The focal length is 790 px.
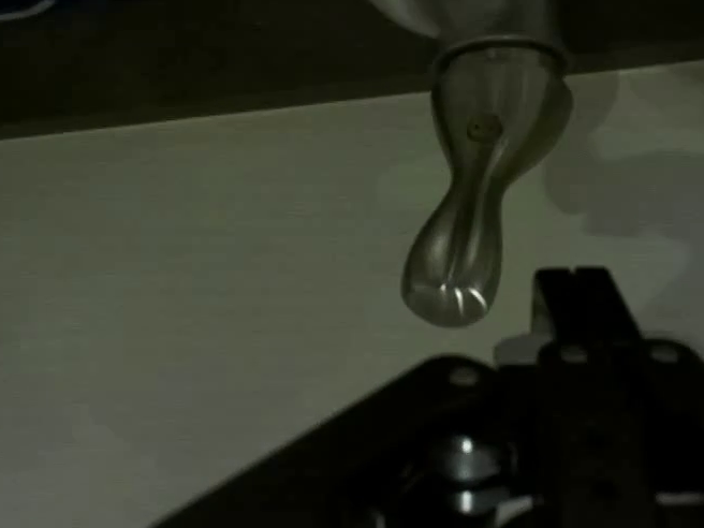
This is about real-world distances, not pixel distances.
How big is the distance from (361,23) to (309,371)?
17.5 cm

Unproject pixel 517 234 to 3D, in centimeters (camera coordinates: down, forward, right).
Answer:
(-1.4, 36.1, 7.7)

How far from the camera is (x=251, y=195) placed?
1.368 ft

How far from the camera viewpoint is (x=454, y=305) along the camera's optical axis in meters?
0.230

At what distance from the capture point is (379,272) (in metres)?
0.382

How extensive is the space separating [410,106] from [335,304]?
0.344 ft

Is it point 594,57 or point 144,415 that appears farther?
point 144,415

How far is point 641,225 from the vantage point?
0.340m

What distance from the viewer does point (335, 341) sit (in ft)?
1.259

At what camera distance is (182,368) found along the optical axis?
0.412 m

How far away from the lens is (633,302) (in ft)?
1.101

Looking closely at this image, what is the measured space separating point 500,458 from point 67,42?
0.410m

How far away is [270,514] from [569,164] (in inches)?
11.64

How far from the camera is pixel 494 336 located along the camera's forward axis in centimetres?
35.7

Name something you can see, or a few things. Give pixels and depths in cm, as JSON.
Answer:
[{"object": "wall", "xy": [68, 340], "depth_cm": 44.2}, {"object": "lever", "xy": [478, 170], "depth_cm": 24.5}]

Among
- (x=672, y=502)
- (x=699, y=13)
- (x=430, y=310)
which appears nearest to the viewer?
(x=672, y=502)

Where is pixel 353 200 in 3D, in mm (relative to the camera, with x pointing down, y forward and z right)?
(-32, 394, 1)

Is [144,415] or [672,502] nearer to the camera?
[672,502]
